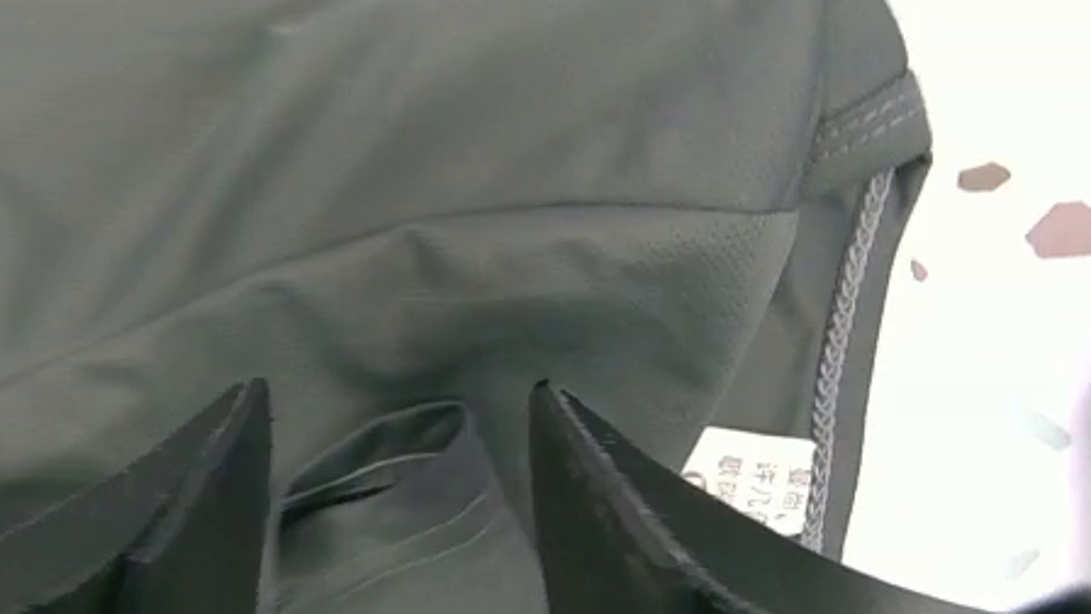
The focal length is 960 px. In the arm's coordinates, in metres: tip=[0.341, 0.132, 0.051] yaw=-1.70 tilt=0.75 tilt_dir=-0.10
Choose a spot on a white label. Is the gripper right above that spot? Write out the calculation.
White label: at (758, 473)
Going straight down, the gripper lands at: (404, 364)
Gap right in the picture ≈ 0.073 m
Gap up in the picture ≈ -0.025 m
Picture right, in the arm's axes = (cos(yaw), sin(yaw)) = (cos(-1.70), sin(-1.70)) = (-0.129, -0.992)
Picture up, in the arm's axes = (-sin(yaw), cos(yaw)) = (0.992, -0.129)
Move = gap right × picture right + gap up × picture up = 0.073 × (-0.129, -0.992) + (-0.025) × (0.992, -0.129) = (-0.034, -0.069) m
Target = tip + move = (0.341, 0.132) + (-0.034, -0.069) = (0.307, 0.063) m
Distance to move = √((-0.034)² + (-0.069)²) = 0.077 m
Lined up (within 0.02 m)? 0.077 ≥ 0.02, so no
